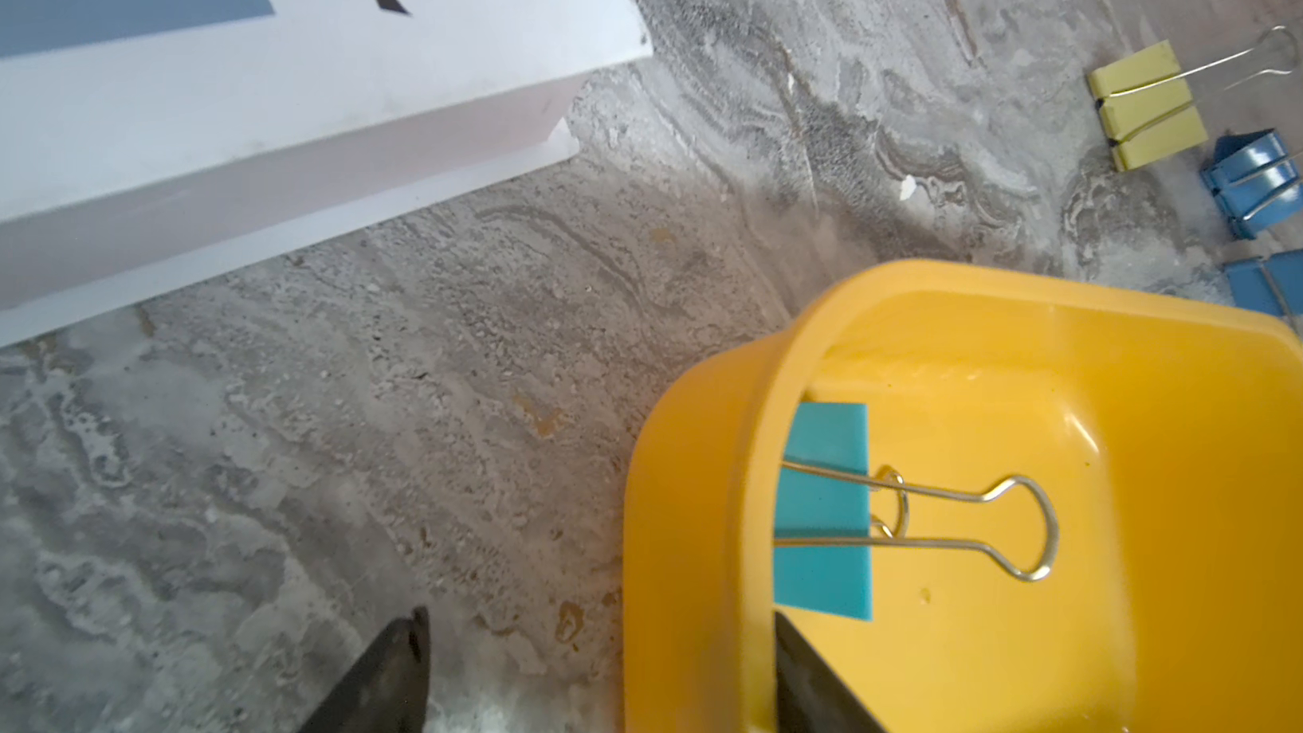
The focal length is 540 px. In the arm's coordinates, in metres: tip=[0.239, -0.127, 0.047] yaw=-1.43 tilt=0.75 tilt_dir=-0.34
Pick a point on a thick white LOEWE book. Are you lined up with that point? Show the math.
Thick white LOEWE book: at (182, 54)
Going straight down, the gripper lands at: (533, 579)
Gap right in the image ≈ -0.066 m
Gap up in the image ≈ 0.081 m
Image right, in the arm's axes = (cos(yaw), sin(yaw)) = (cos(-1.43), sin(-1.43)) = (0.140, -0.990)
Image up, in the arm's axes = (-sin(yaw), cos(yaw)) = (0.990, 0.140)
Move = gap right × image right + gap up × image up = -0.066 × (0.140, -0.990) + 0.081 × (0.990, 0.140) = (0.071, 0.077) m
New position = tip + move = (0.239, -0.127) + (0.071, 0.077) = (0.310, -0.050) m
Length of the move = √(0.071² + 0.077²) = 0.105 m
Lined up (within 0.02 m)? 0.105 ≥ 0.02, so no
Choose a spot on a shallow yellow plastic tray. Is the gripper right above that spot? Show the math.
Shallow yellow plastic tray: at (1165, 672)
Going straight down, the gripper lands at: (533, 579)
Gap right in the image ≈ 0.234 m
Gap up in the image ≈ -0.050 m
Image right, in the arm's axes = (cos(yaw), sin(yaw)) = (cos(-1.43), sin(-1.43)) = (0.140, -0.990)
Image up, in the arm's axes = (-sin(yaw), cos(yaw)) = (0.990, 0.140)
Move = gap right × image right + gap up × image up = 0.234 × (0.140, -0.990) + (-0.050) × (0.990, 0.140) = (-0.017, -0.239) m
New position = tip + move = (0.239, -0.127) + (-0.017, -0.239) = (0.222, -0.366) m
Length of the move = √((-0.017)² + (-0.239)²) = 0.240 m
Lined up (within 0.02 m)? 0.240 ≥ 0.02, so no
